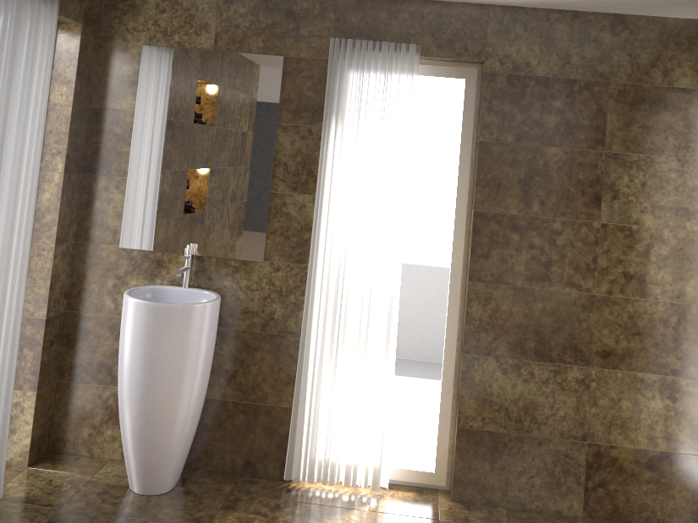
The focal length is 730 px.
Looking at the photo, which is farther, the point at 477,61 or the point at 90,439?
the point at 90,439

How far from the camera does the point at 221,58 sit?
3758mm

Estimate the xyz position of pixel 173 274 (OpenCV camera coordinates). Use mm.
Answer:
(-914, 56, 3946)

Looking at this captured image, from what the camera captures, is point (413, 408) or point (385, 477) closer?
point (385, 477)

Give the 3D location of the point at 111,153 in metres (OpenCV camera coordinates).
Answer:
(-1.26, -0.57, 3.89)

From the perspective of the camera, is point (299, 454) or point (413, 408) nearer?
point (299, 454)

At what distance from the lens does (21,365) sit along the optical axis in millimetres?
3872

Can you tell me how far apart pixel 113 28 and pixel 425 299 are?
361 centimetres

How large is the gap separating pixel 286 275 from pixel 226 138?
0.78 m

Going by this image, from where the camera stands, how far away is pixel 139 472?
3.72 m

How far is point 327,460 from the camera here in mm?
3929

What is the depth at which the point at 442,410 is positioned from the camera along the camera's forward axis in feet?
13.1

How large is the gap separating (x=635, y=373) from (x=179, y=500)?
2.25 meters

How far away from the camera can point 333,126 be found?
3.75m

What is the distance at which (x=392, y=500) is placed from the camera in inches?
154

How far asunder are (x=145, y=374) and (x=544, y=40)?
2516mm

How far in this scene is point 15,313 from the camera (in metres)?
3.43

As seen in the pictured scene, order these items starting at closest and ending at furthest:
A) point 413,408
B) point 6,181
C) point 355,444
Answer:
point 6,181
point 355,444
point 413,408

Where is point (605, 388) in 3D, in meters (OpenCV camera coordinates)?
(1.26, 0.61, 3.80)

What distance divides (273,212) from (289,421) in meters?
1.05

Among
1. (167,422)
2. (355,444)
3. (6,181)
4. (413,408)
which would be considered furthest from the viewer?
(413,408)

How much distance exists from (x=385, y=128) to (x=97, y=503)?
2161mm

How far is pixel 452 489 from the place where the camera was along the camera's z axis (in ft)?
13.0
